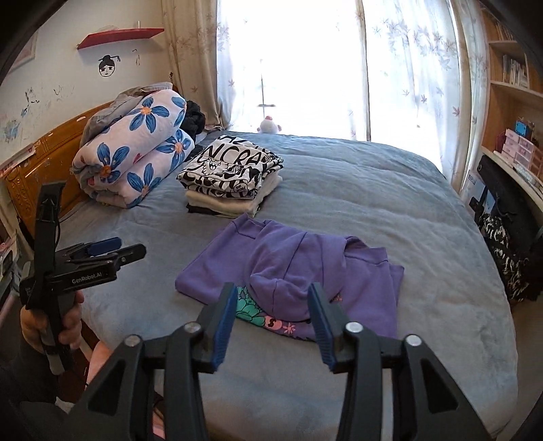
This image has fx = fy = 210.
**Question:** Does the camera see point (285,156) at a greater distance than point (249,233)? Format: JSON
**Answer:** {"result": true}

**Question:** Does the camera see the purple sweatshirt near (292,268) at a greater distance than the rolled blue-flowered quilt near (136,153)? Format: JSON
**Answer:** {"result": false}

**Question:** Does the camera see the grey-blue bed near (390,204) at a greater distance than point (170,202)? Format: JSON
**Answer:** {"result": false}

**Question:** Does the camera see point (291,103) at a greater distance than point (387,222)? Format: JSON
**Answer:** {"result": true}

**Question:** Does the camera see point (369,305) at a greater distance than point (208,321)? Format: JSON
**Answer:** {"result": true}

